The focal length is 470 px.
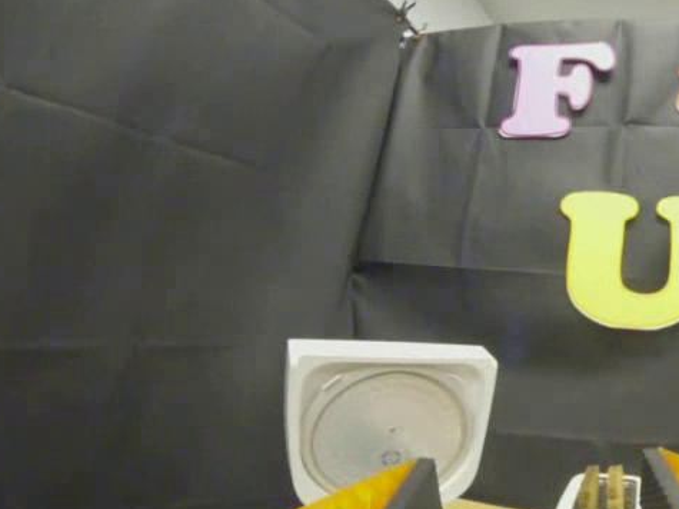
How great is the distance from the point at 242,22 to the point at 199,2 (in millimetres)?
140

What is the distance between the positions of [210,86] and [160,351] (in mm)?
609

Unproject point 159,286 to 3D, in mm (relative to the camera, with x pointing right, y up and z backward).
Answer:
(-372, -67, -872)

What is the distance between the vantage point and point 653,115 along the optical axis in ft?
2.804

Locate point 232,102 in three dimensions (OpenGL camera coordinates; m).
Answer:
(-0.270, 0.373, -0.975)

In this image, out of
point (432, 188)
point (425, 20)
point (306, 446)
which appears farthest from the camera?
point (425, 20)

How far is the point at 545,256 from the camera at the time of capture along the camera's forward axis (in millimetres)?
948

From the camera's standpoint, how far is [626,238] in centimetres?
83.6

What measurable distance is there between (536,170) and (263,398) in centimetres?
90.7

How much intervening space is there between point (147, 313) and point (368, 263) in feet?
2.064

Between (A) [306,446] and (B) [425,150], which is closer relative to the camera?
(A) [306,446]

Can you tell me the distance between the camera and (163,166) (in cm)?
86.4

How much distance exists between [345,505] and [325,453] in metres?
0.448

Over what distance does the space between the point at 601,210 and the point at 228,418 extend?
998 millimetres

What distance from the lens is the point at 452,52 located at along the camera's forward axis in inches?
52.29

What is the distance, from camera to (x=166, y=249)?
0.885 meters

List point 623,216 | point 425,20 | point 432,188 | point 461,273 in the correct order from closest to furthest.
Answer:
1. point 623,216
2. point 461,273
3. point 432,188
4. point 425,20

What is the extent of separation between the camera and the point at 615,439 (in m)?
0.755

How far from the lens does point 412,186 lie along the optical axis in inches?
48.93

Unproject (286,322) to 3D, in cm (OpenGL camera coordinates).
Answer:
(-13.5, -18.0, -110.3)

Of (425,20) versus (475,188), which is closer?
(475,188)

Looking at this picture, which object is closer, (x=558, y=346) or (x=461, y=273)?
(x=558, y=346)

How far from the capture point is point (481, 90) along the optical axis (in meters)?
1.205
